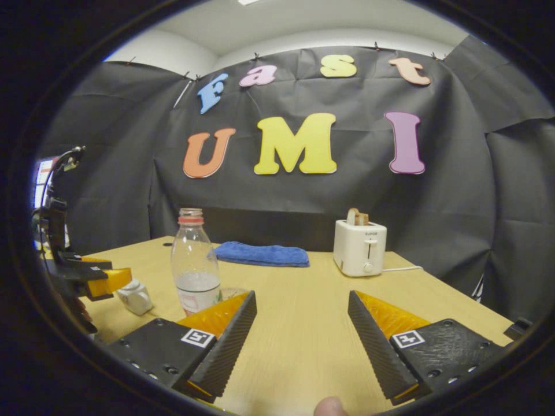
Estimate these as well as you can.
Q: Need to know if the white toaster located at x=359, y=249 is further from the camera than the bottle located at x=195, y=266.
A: Yes
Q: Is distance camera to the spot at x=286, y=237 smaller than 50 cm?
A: No
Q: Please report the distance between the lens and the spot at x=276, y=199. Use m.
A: 0.767 m
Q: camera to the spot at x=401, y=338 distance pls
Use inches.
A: 2.1 in
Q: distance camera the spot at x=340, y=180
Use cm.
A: 67.6 cm
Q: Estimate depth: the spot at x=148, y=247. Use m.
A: 0.691 m
